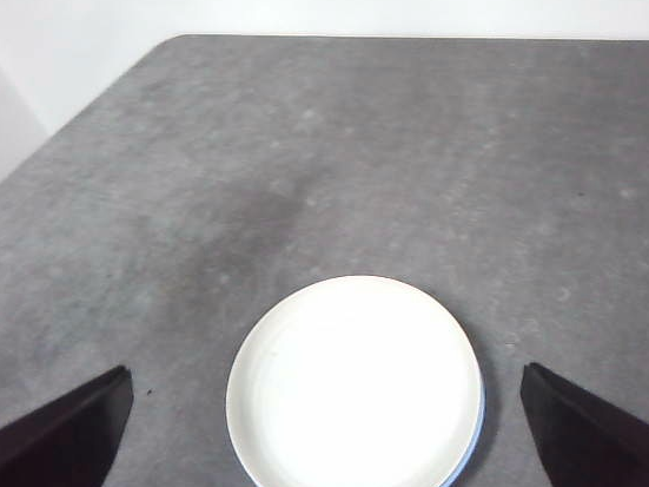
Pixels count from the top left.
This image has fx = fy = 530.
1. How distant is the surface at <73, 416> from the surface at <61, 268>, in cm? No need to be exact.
60 cm
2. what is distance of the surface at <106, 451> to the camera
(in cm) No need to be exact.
11 cm
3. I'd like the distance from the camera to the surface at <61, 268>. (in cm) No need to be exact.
64 cm
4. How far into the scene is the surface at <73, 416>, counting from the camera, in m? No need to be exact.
0.10 m
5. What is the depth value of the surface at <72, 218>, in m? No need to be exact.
0.70 m
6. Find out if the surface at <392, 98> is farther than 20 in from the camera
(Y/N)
Y
